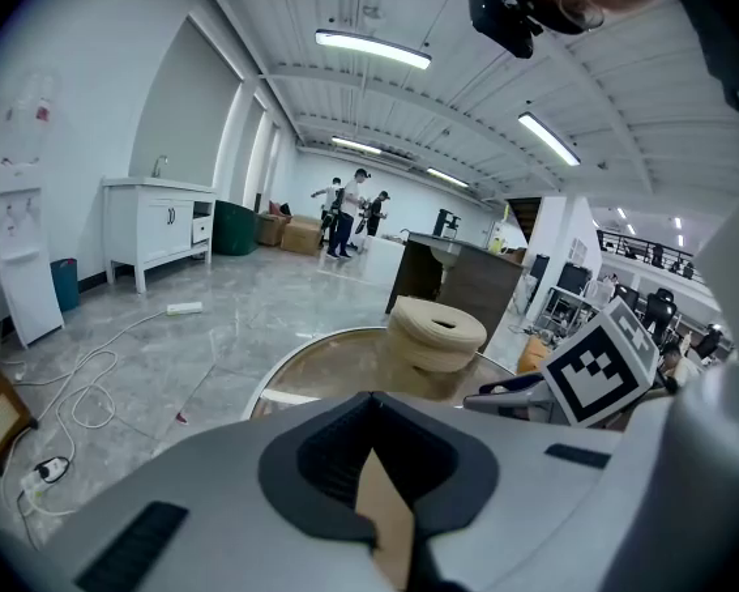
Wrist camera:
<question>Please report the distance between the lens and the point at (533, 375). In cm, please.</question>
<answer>19.0 centimeters</answer>
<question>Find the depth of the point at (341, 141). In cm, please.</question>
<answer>380.6 centimeters</answer>
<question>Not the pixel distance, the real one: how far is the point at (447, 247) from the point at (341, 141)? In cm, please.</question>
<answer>440.4 centimeters</answer>
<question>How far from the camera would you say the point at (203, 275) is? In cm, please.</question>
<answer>149.2 centimeters</answer>
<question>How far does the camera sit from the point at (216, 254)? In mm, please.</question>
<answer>2137 millimeters</answer>
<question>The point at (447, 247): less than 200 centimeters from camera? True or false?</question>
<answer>true</answer>
